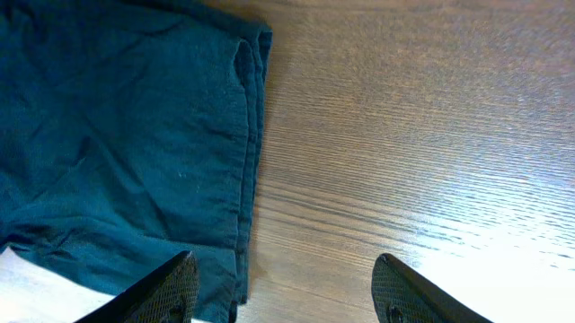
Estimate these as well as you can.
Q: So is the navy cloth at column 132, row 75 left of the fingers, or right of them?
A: Left!
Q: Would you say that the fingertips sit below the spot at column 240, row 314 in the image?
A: No.
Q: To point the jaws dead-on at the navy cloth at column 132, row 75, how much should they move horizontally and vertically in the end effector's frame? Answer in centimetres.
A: Left by 13.2 centimeters and up by 3.4 centimeters.
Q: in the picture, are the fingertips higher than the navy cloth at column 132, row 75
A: No.
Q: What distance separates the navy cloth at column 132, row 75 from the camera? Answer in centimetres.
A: About 24.9 centimeters.
